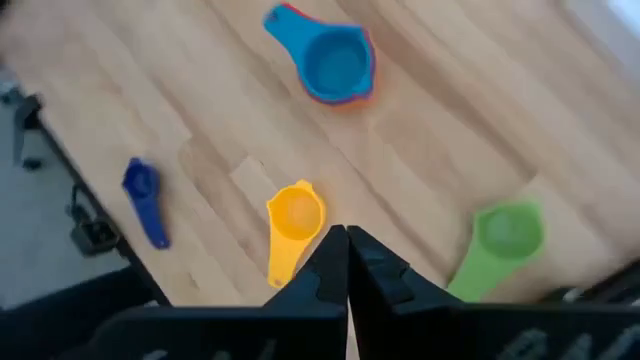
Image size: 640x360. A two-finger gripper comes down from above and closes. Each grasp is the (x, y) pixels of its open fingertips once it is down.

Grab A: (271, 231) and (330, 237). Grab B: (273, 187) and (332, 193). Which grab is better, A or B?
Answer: A

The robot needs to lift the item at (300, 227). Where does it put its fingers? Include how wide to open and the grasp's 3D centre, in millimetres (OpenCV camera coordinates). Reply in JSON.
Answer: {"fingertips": [[268, 228], [332, 239]], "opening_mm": 84, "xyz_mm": [-20, 64, 398]}

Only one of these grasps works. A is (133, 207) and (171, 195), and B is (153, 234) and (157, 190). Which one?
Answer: A

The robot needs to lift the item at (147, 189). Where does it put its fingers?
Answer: [[135, 219], [175, 192]]

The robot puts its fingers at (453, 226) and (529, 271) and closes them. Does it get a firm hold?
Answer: Yes

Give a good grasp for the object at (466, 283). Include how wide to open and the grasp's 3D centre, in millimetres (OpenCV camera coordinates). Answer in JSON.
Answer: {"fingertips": [[457, 224], [527, 267]], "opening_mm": 79, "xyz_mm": [184, 67, 338]}

